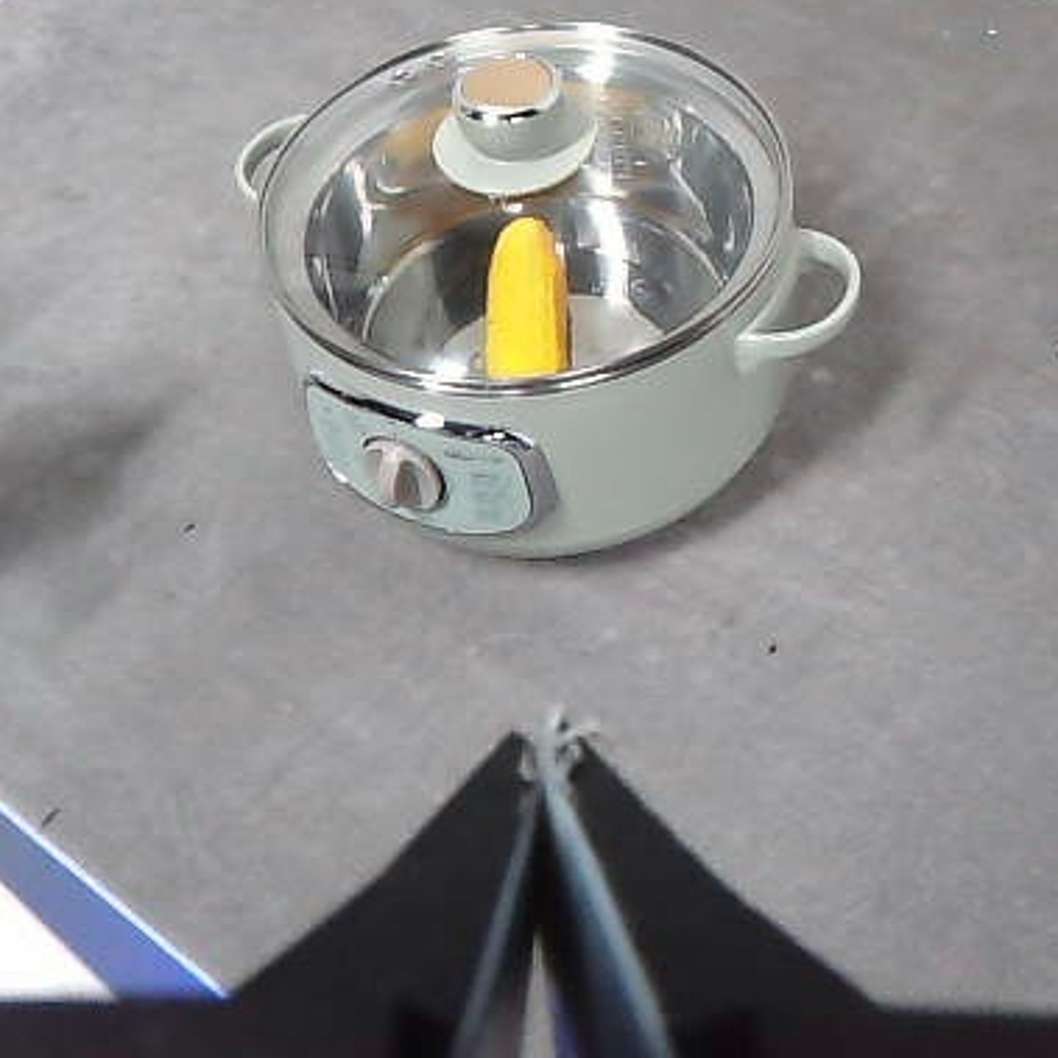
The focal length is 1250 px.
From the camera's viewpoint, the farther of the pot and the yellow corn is the yellow corn.
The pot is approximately 8.9 inches in width.
